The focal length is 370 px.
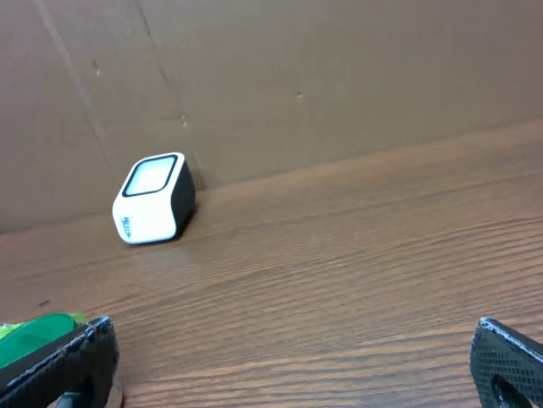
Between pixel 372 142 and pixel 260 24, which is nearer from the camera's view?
pixel 260 24

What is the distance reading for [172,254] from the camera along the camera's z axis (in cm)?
49.0

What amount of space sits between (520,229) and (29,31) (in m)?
0.697

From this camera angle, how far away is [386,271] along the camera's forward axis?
1.158ft

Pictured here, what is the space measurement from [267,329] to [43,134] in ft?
1.745

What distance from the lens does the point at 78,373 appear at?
8.0 centimetres

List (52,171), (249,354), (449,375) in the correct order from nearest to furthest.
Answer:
1. (449,375)
2. (249,354)
3. (52,171)

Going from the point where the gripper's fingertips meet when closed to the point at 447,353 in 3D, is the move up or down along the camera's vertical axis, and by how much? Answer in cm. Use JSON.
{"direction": "down", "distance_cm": 7.5}

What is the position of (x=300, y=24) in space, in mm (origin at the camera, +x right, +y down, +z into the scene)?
(43, -259, 526)

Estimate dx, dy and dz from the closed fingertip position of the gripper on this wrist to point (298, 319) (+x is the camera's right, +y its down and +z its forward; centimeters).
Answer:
(1.9, 6.9, 23.6)

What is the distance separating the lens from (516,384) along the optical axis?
74mm

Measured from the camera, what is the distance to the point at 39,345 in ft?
0.846

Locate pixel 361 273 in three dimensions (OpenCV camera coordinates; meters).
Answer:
(0.090, 0.069, 0.359)

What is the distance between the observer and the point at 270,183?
1.980 feet

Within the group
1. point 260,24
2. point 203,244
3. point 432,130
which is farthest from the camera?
point 432,130

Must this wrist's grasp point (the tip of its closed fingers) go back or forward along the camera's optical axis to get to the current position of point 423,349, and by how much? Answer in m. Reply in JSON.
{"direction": "forward", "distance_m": 0.174}

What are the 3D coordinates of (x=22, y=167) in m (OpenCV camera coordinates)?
(-0.434, -0.064, 0.660)

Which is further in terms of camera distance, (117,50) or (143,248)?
(117,50)

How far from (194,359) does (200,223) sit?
24.7cm

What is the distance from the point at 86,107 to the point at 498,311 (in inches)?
24.60

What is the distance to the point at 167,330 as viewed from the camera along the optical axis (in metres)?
0.365

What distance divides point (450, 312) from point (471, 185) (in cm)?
21.6

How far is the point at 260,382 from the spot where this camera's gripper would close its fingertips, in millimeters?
217

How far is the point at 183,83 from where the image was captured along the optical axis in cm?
57.7

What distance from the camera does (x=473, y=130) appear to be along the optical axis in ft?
1.899

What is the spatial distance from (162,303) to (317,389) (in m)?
0.208
